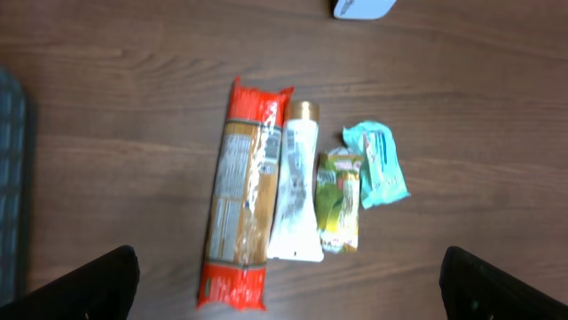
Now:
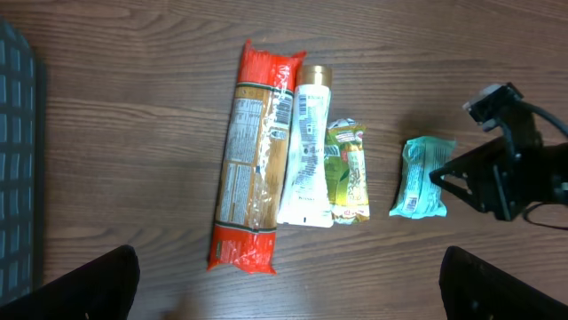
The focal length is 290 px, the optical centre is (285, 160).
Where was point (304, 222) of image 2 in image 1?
[295, 256]
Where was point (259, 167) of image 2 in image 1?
[248, 202]
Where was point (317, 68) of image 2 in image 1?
[304, 104]
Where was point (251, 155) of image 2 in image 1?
[240, 190]
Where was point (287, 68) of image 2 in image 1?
[275, 104]
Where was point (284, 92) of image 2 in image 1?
[272, 127]
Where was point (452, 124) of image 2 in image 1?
[437, 153]
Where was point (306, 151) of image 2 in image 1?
[295, 185]
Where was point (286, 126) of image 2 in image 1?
[275, 161]
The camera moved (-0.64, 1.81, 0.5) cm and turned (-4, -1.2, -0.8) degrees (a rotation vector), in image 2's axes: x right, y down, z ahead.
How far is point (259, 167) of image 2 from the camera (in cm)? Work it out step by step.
In image 1: (248, 202)
Lens distortion: small
With the camera's turn undone = (248, 202) rotated by (4, 1.2, 0.8) degrees = (254, 181)
Parallax in y = 181 - 167 = 14 px
Pixels from centre = 181 - 160 = 21 px
Depth = (focal length * move down - pixels from centre * move ahead) / parallax = (290 * 1.81 - 21 * 0.5) / 14 = (524.9 - 10.5) / 14 = 514.4 / 14 = 36.7 cm
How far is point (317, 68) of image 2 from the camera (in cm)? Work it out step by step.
In image 1: (304, 104)
Lens distortion: small
With the camera's turn undone = (304, 104) rotated by (4, 1.2, 0.8) degrees = (311, 83)
Parallax in y = 83 - 68 = 15 px
Pixels from centre = 83 - 160 = -77 px
Depth = (focal length * move down - pixels from centre * move ahead) / parallax = (290 * 1.81 - (-77) * 0.5) / 15 = (524.9 - (-38.5)) / 15 = 563.4 / 15 = 37.6 cm
